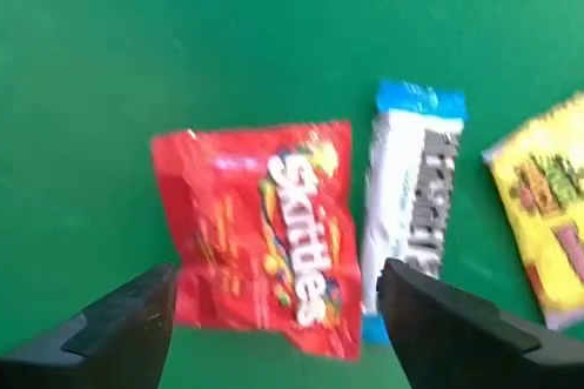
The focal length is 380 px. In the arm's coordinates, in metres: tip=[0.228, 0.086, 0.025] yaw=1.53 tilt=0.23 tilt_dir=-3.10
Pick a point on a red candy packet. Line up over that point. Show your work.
Red candy packet: at (256, 235)
Where the gripper would land: (277, 259)
Error right in the picture ≈ -0.007 m
Error up in the picture ≈ 0.009 m
Picture right, in the arm's axes = (cos(yaw), sin(yaw)) = (cos(1.53), sin(1.53)) = (0.041, 0.999)
Picture up, in the arm's axes = (-sin(yaw), cos(yaw)) = (-0.999, 0.041)
Move = error right × picture right + error up × picture up = -0.007 × (0.041, 0.999) + 0.009 × (-0.999, 0.041) = (-0.009, -0.007) m
Goal = tip + move = (0.228, 0.086) + (-0.009, -0.007) = (0.219, 0.079) m
Length of the move = √((-0.009)² + (-0.007)²) = 0.011 m
Lined up before the move (within 0.02 m)? 0.011 < 0.02, so yes
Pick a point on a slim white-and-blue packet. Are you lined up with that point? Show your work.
Slim white-and-blue packet: at (415, 194)
Where the gripper would land: (277, 259)
Error right in the picture ≈ 0.047 m
Error up in the picture ≈ 0.022 m
Picture right, in the arm's axes = (cos(yaw), sin(yaw)) = (cos(1.53), sin(1.53)) = (0.041, 0.999)
Picture up, in the arm's axes = (-sin(yaw), cos(yaw)) = (-0.999, 0.041)
Move = error right × picture right + error up × picture up = 0.047 × (0.041, 0.999) + 0.022 × (-0.999, 0.041) = (-0.020, 0.048) m
Goal = tip + move = (0.228, 0.086) + (-0.020, 0.048) = (0.208, 0.134) m
Length of the move = √((-0.020)² + 0.048²) = 0.052 m
Lined up (within 0.02 m)? 0.052 ≥ 0.02, so no
